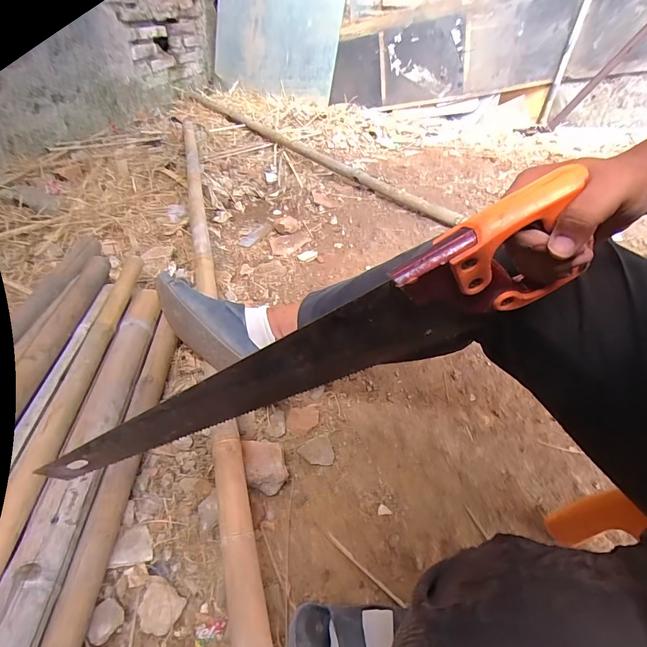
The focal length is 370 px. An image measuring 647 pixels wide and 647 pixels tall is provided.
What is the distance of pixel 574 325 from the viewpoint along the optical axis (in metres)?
0.41

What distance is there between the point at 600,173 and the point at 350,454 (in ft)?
1.74

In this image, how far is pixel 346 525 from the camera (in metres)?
0.56

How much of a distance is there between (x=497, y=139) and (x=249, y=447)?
237.8 centimetres

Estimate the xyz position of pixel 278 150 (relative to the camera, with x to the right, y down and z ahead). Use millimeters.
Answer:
(-210, -806, 1749)

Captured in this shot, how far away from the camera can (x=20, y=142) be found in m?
1.48

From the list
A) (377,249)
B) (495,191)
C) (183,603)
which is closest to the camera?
(183,603)

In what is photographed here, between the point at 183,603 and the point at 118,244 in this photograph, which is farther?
the point at 118,244

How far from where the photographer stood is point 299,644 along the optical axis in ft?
1.38

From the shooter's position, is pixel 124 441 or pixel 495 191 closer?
pixel 124 441

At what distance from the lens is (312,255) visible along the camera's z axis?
1.09 meters

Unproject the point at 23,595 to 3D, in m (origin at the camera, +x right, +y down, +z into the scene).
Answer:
(-0.323, 0.292, 0.403)

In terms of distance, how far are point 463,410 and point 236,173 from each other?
49.60 inches

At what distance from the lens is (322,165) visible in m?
1.70

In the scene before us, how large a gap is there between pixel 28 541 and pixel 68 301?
41.3cm

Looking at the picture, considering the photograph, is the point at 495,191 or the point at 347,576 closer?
the point at 347,576

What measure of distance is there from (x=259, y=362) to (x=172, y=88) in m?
2.54

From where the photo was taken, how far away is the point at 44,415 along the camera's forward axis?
539mm

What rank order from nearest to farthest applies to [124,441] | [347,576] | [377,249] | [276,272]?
[124,441]
[347,576]
[276,272]
[377,249]

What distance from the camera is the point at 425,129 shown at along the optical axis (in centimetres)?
222.1

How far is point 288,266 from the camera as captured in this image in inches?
40.67

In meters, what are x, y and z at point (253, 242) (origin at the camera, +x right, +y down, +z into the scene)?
(-0.210, -0.243, 1.122)

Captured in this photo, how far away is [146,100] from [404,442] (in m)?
2.29
